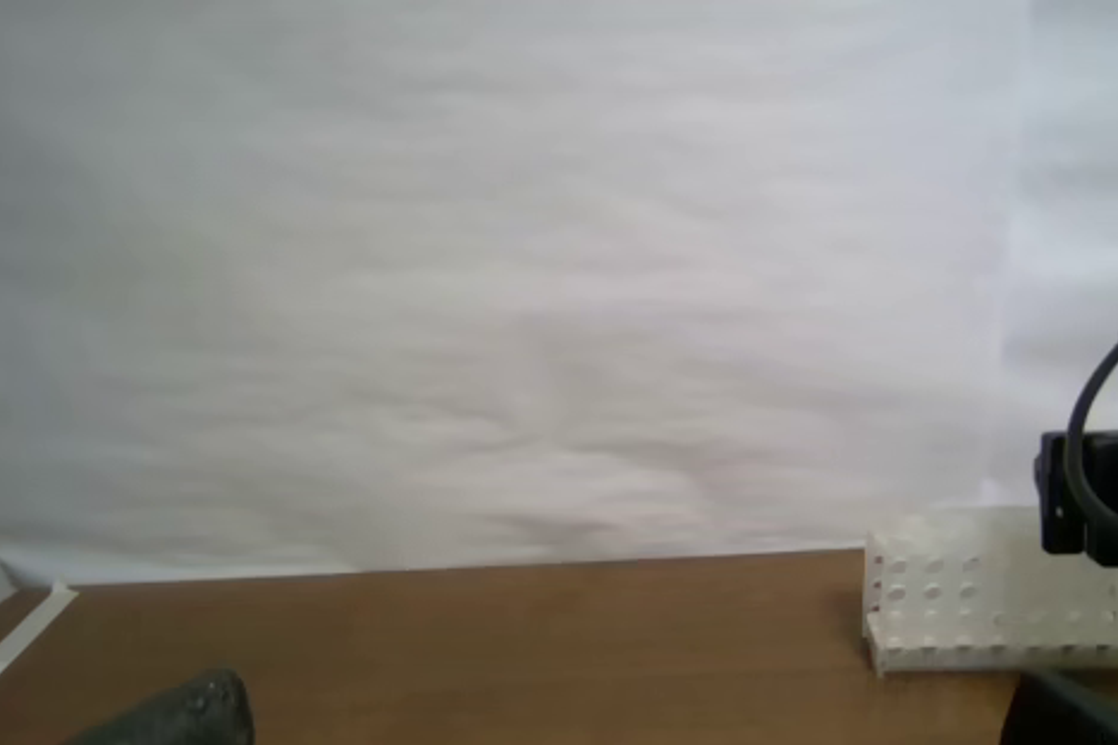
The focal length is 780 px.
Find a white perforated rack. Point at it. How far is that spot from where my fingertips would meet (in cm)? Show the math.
Where the fingertips would meet: pixel (622, 718), depth ≈ 9.6 cm
White perforated rack: pixel (975, 600), depth ≈ 49.0 cm
Forward = object depth - fingertip depth = 49.0 - 9.6 = 39.4 cm
Right of the fingertips ≈ 22.6 cm
Down from the fingertips ≈ 7.1 cm
Straight-line distance = √(forward² + right² + down²) = √(39.4² + 22.6² + 7.1²) = 46.0 cm
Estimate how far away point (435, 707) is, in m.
0.506
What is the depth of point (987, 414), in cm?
64.5
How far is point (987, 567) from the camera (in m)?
0.482
